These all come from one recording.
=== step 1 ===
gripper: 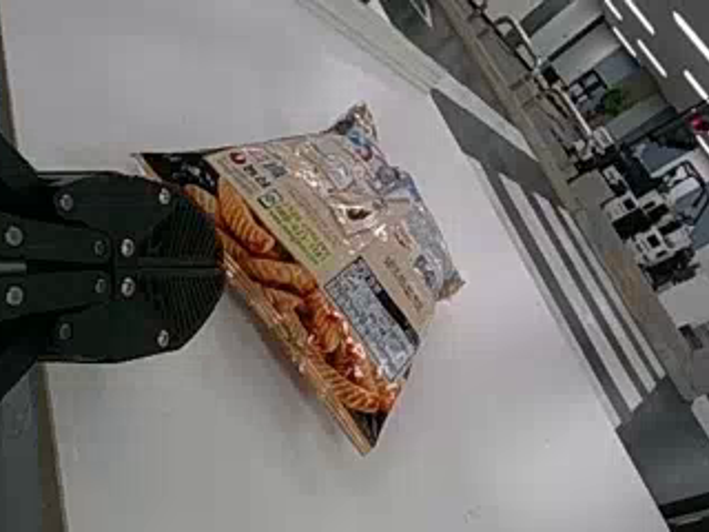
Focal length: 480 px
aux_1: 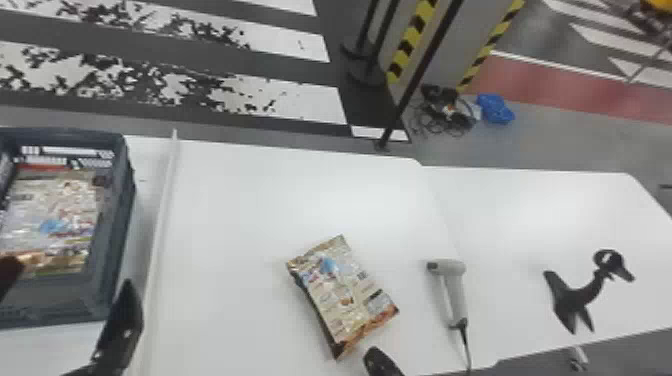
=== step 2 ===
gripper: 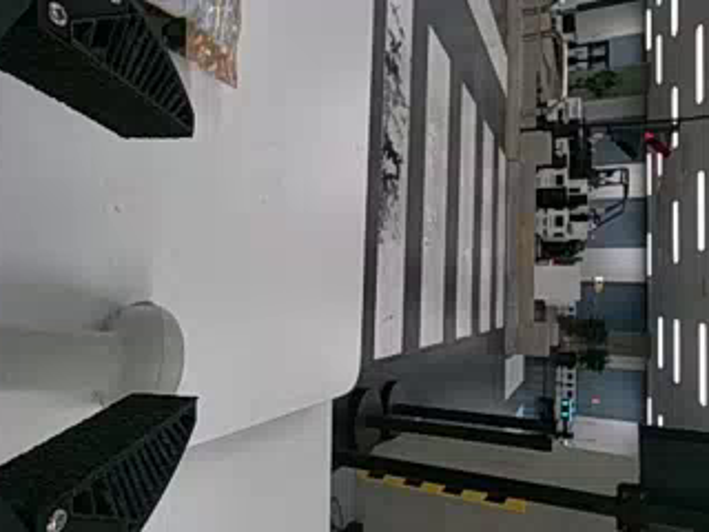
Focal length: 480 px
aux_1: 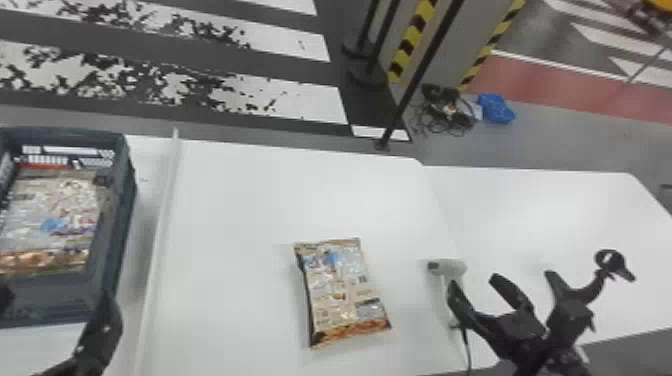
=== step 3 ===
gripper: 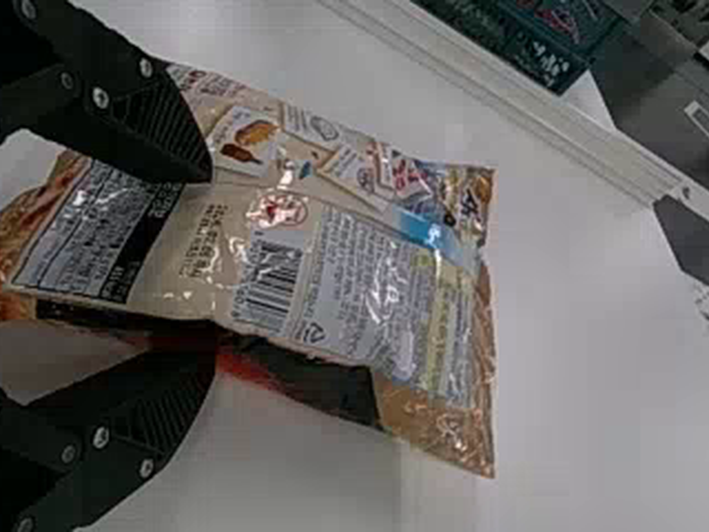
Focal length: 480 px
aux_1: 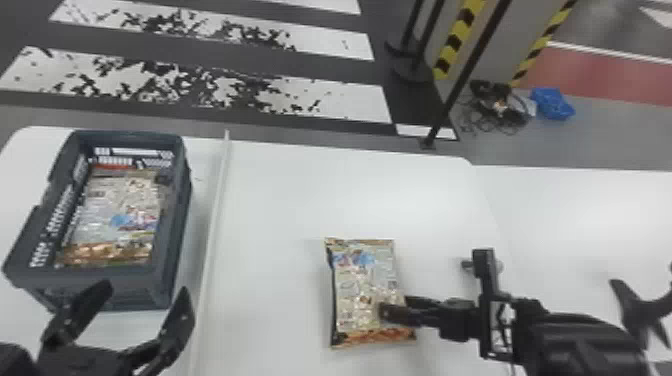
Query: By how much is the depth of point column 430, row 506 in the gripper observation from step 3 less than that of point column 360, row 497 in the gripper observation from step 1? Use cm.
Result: 3.4
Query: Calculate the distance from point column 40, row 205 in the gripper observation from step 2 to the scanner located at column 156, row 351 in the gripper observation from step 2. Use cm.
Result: 11.3
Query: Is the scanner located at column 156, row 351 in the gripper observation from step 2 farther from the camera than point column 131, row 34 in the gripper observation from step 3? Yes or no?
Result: no
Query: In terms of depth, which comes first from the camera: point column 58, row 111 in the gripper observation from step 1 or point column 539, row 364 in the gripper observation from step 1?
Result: point column 58, row 111 in the gripper observation from step 1
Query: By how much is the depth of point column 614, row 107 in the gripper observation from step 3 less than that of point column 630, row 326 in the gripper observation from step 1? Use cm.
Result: 115.1
